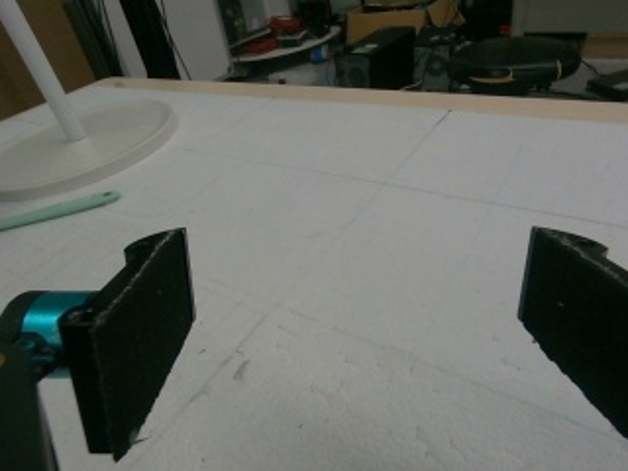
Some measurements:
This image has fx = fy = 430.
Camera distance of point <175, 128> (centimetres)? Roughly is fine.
45 cm
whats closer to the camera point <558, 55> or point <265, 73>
point <558, 55>
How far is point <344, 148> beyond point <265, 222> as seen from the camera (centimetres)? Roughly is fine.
7 cm
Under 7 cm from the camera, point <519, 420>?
no
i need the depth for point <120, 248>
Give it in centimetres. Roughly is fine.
29 cm
